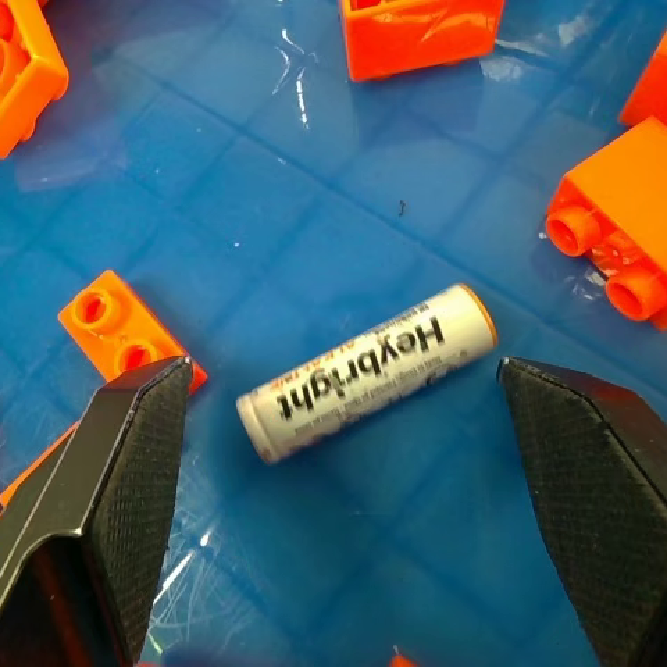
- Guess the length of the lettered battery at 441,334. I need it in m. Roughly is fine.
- 0.05 metres.
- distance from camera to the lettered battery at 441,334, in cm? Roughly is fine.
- 10 centimetres.
